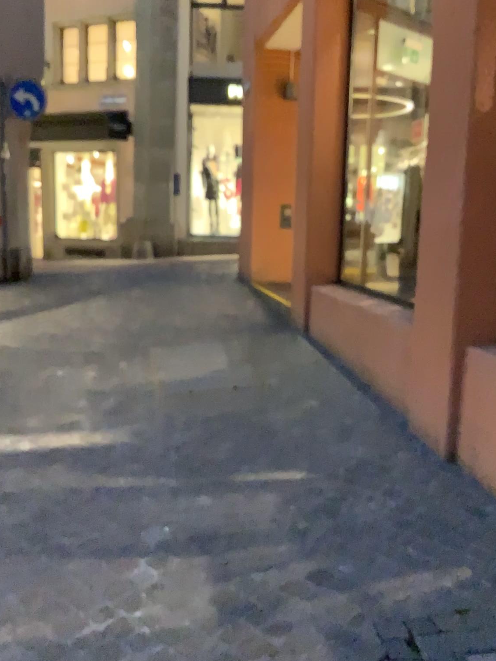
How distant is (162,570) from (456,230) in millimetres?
2012

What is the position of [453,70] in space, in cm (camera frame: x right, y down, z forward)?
(98, -123, 329)

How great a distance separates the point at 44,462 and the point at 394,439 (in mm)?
1767

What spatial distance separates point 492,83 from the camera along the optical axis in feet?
10.3

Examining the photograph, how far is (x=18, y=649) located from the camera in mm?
2095

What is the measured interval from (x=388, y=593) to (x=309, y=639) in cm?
36

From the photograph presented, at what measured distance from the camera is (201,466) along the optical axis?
133 inches

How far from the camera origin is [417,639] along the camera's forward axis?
2061 millimetres

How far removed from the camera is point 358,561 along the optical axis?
2496 mm

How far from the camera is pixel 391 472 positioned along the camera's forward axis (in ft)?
10.6

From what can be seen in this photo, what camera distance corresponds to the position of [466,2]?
3.21 metres

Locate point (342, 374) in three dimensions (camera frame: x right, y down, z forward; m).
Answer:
(0.64, 0.30, 4.73)

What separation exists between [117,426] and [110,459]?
472 millimetres

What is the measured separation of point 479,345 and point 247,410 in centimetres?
143

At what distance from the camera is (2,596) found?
2361 mm

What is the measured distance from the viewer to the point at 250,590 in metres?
2.33

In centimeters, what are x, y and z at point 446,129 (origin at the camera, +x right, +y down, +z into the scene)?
(97, -98, 337)

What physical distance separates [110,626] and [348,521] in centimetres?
103
